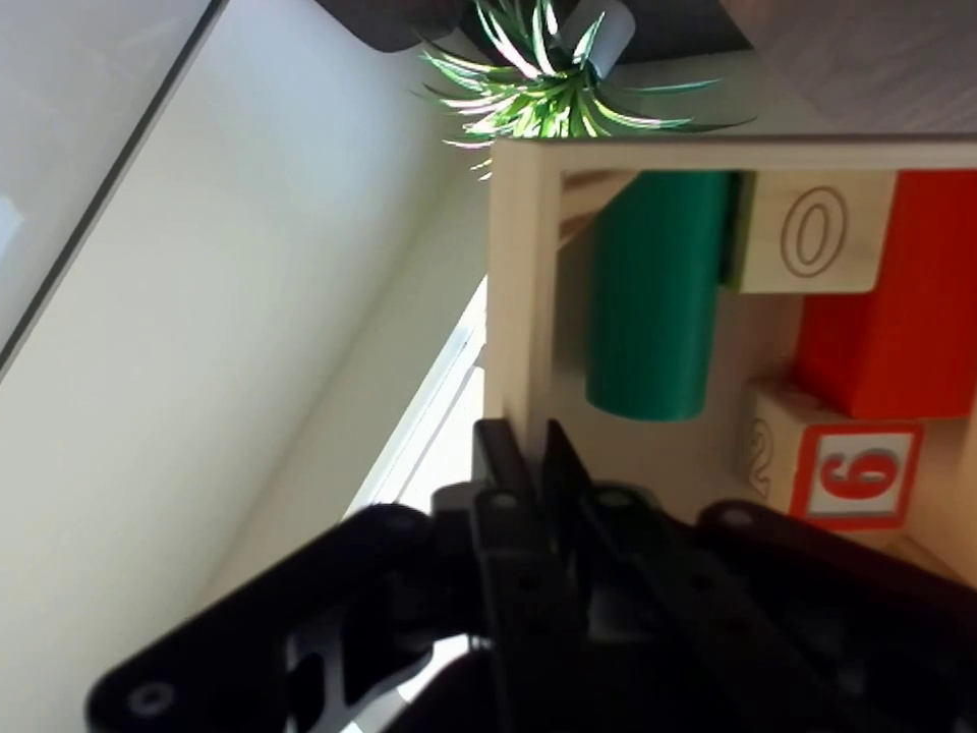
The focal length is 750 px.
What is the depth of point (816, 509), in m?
0.20
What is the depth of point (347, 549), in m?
0.11
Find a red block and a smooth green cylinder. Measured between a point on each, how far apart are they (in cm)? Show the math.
Red block: at (896, 339), depth ≈ 18.9 cm
Smooth green cylinder: at (661, 225), depth ≈ 17.4 cm
Difference in the image plane ≈ 7.0 cm
Depth difference = 18.9 − 17.4 = 1.5 cm
Straight-line distance = √(difference in the image plane² + depth difference²) = √(7.0² + 1.5²) = 7.2 cm
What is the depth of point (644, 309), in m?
0.18
